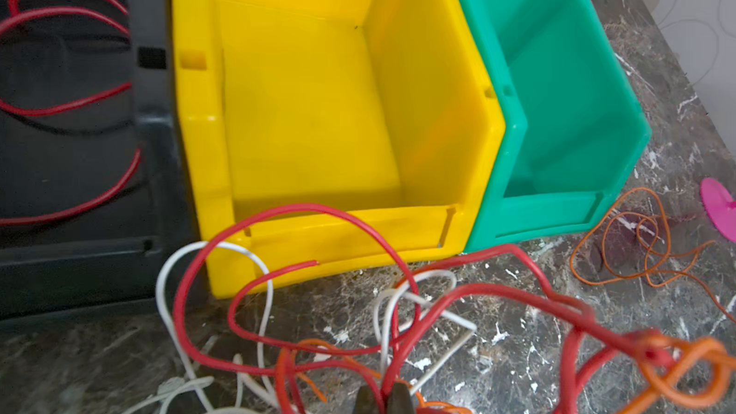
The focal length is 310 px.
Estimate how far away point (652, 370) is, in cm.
6.3
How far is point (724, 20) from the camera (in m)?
0.459
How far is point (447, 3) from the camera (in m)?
0.148
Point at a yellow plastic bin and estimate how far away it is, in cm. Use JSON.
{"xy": [339, 105], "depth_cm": 19.8}
